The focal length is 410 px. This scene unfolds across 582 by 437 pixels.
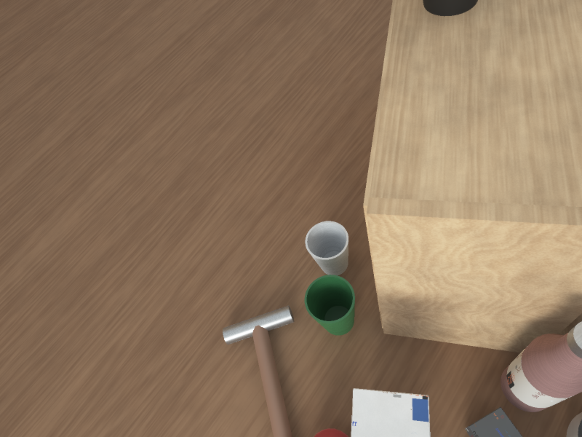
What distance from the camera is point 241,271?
71.8cm

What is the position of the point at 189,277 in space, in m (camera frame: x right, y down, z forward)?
(-0.182, 0.107, 0.736)

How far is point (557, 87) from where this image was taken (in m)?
0.35

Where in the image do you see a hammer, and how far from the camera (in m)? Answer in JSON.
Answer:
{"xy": [266, 361], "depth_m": 0.600}

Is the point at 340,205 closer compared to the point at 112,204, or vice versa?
the point at 340,205

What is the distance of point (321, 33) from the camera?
3.331 ft

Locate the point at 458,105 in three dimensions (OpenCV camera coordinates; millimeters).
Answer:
(149, -100, 363)

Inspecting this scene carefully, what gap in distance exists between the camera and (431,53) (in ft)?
1.33

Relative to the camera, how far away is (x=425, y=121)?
14.26 inches

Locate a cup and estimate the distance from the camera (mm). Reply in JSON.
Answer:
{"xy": [332, 304], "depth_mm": 634}

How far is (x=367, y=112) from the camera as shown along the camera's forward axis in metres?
0.84

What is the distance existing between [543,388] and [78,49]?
141.4cm

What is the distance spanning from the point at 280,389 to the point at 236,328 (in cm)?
11.3

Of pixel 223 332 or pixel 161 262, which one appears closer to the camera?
pixel 223 332

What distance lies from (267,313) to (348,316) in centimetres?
15.1

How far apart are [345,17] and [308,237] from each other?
2.206 ft

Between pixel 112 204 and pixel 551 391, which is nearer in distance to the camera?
pixel 551 391

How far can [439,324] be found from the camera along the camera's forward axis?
1.709ft

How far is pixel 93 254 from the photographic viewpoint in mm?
816
